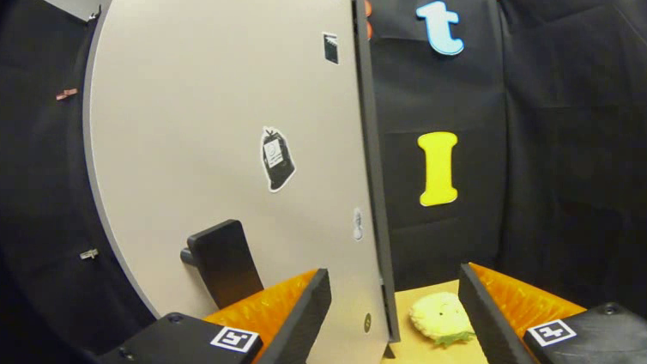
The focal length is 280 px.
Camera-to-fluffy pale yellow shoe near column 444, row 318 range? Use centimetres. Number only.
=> 64.3
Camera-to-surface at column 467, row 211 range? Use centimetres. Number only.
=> 116.8
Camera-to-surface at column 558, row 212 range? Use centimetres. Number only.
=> 83.7
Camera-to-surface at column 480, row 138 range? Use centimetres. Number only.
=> 109.0
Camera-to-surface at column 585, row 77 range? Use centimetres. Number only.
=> 59.3
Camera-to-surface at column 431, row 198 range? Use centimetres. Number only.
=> 115.2
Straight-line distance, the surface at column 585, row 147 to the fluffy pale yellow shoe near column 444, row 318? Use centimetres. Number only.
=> 82.9
